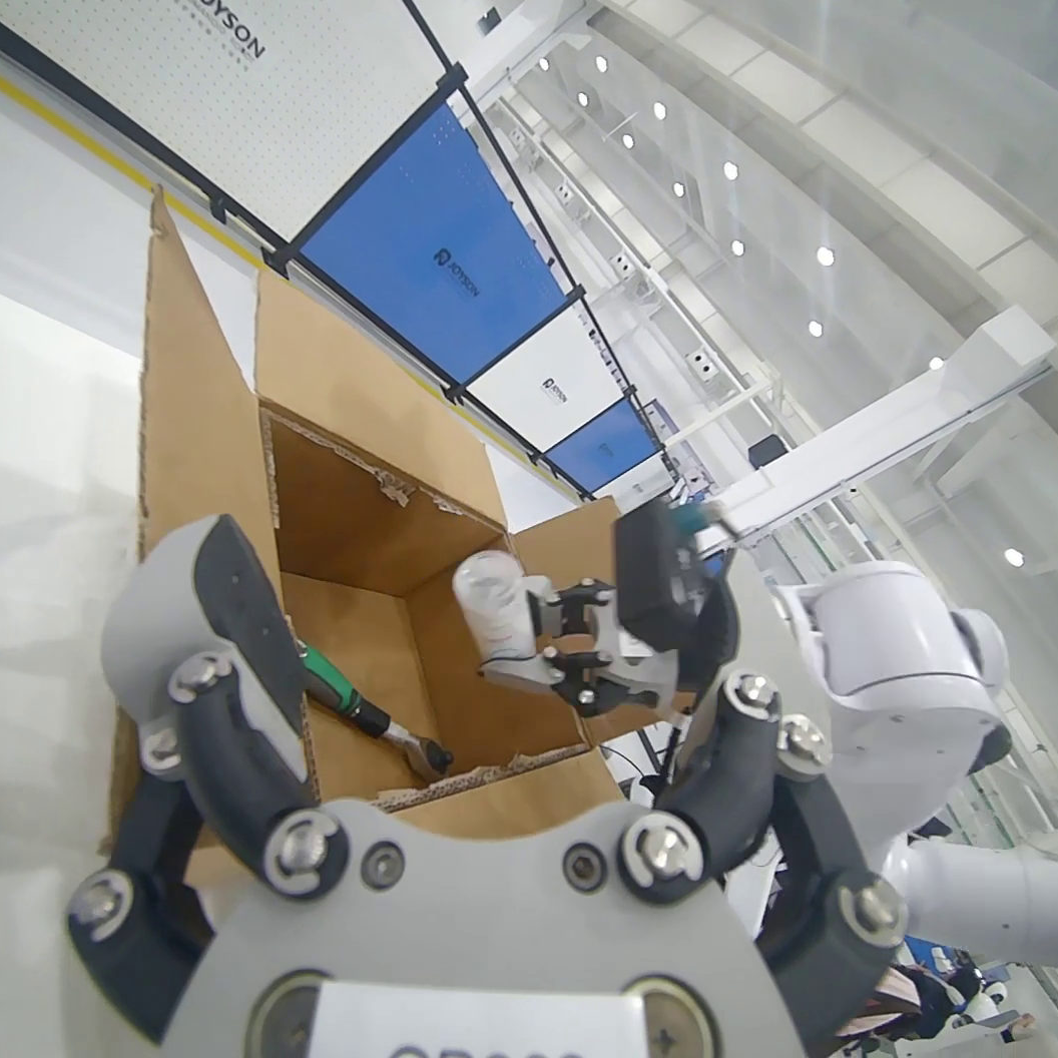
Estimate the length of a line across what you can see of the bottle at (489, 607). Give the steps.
Actual size ~ 4.5 cm
Endpoints: (464, 612), (527, 601)
Apparent size = sqrt((527 - 464)**2 + (612 - 601)**2) = 64 px
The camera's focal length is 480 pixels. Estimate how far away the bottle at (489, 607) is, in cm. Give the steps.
Depth = focal length * actual size / apparent size = 480 * 4.5 / 64 = 33.8 cm
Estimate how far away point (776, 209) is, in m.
5.589
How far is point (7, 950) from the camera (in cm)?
18.8
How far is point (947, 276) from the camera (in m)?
4.434
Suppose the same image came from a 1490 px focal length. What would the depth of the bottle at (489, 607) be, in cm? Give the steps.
Depth = focal length * actual size / apparent size = 1490 * 4.5 / 64 = 104.8 cm
